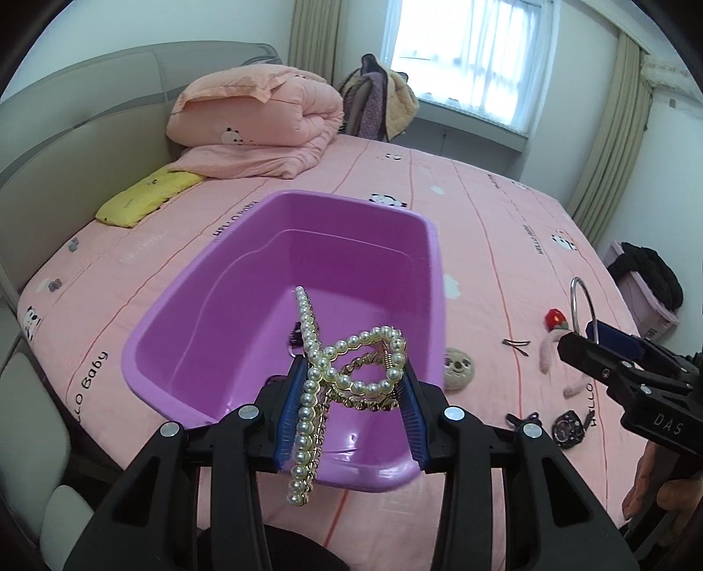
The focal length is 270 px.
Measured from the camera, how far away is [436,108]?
1.960m

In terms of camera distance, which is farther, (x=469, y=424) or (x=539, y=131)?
(x=539, y=131)

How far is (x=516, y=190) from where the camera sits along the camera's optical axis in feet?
3.906

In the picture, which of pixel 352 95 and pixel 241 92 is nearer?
pixel 241 92

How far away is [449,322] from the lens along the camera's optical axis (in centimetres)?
48.4

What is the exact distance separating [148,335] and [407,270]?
354mm

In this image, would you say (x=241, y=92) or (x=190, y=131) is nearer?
(x=241, y=92)

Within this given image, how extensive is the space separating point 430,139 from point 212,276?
2.942 meters

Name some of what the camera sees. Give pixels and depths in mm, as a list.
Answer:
- purple bin (176, 315): 222 mm

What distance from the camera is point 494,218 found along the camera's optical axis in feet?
2.866

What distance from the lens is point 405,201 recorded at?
0.851 meters

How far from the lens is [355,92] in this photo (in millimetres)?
1302

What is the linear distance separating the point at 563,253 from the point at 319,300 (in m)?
0.923

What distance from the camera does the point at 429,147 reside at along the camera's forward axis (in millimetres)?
2556

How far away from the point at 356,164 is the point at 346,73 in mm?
1427

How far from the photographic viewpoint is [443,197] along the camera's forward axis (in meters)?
0.937

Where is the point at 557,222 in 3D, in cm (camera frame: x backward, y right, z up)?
(-99.5, 99.3, 34.8)

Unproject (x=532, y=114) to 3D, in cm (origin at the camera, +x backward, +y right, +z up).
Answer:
(-166.2, 168.0, 167.6)
